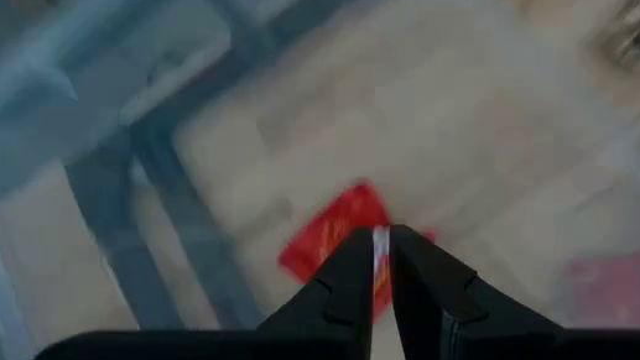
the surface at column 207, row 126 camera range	302mm
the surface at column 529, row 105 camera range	244mm
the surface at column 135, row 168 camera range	308mm
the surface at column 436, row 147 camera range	255mm
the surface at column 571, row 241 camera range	225mm
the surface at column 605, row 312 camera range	209mm
